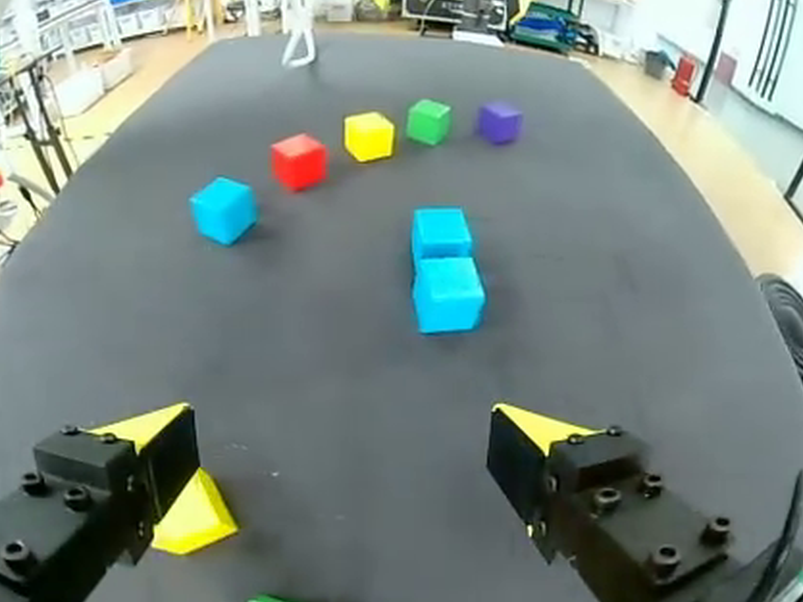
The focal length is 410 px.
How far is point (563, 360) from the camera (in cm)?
20.7
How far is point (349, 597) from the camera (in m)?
0.127
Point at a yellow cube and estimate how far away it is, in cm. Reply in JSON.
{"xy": [368, 129], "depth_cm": 31.8}
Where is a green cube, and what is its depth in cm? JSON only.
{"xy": [428, 127], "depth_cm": 34.9}
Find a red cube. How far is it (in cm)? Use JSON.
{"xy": [299, 158], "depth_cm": 29.1}
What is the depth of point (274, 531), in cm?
14.7
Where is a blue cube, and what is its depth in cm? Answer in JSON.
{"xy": [222, 206], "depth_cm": 24.7}
